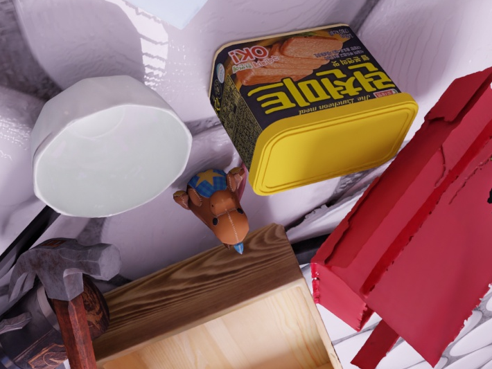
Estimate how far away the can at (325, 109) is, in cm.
49.7
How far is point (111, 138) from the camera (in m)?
0.434
